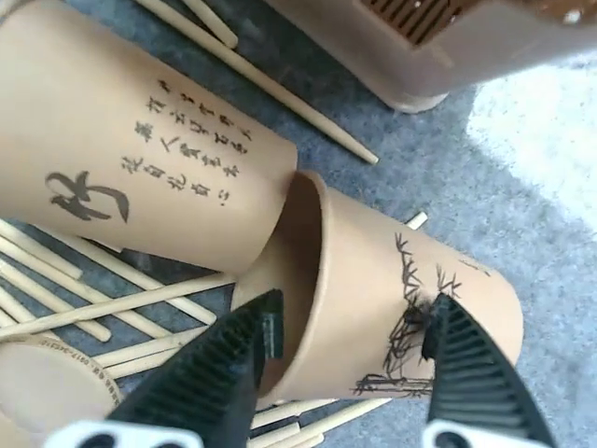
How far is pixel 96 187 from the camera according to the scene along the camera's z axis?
4.47 inches

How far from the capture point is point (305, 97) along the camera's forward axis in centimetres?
17.7

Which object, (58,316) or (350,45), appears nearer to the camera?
(350,45)

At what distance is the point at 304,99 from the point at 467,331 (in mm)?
116

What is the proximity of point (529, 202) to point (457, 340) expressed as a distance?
0.385ft

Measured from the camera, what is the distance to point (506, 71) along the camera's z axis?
0.103 metres

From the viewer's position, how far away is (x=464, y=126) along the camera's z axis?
7.24 inches

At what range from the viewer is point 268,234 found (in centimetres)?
13.2

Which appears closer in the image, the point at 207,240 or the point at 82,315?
the point at 207,240

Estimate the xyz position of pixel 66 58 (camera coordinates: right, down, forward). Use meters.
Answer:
(-0.062, -0.043, 0.108)

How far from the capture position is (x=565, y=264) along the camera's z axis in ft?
0.644

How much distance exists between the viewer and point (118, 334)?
18.6cm

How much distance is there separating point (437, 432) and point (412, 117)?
0.454 ft

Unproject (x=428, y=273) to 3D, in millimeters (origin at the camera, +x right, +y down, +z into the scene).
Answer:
(36, 15, 126)

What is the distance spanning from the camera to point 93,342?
186 millimetres

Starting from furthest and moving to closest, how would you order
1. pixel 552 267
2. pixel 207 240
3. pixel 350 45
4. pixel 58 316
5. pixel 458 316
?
pixel 552 267 → pixel 58 316 → pixel 350 45 → pixel 207 240 → pixel 458 316
